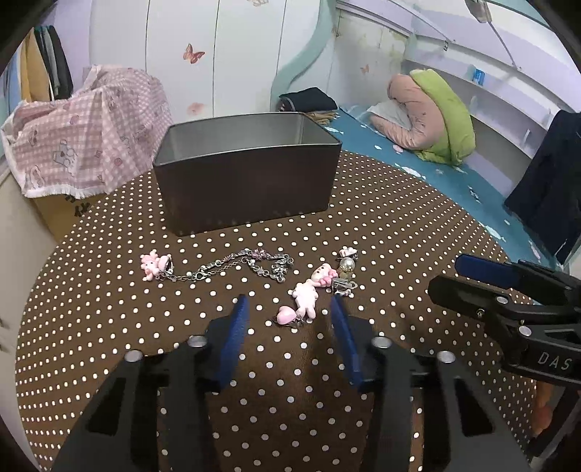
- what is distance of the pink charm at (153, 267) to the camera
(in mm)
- 143 millimeters
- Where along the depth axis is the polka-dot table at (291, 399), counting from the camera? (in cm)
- 10 centimeters
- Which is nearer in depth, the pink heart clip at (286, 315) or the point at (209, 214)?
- the pink heart clip at (286, 315)
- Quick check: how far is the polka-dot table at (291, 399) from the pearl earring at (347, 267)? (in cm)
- 10 centimeters
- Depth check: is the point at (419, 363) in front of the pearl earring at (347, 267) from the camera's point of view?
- yes
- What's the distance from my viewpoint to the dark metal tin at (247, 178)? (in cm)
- 16 centimeters
